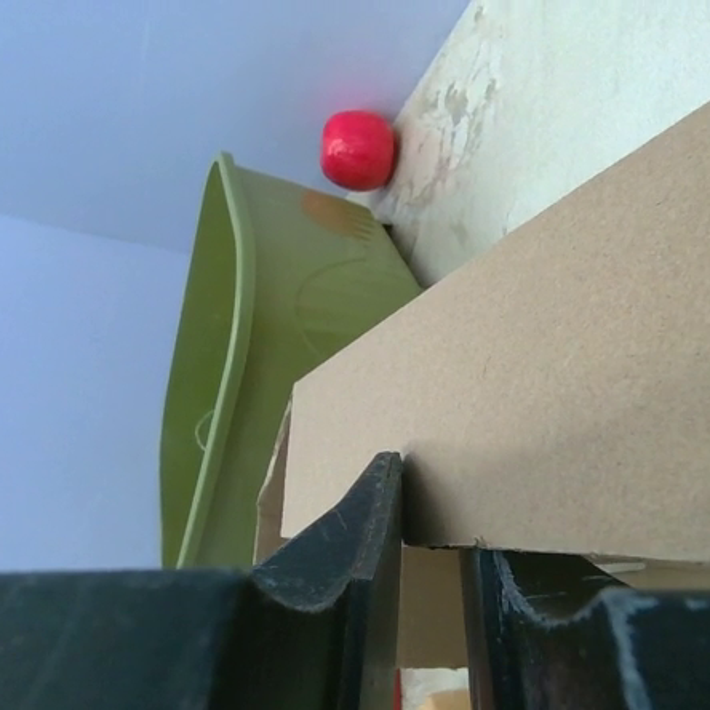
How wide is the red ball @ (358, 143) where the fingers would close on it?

About 6.9 cm

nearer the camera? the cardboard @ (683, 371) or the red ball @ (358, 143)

The cardboard

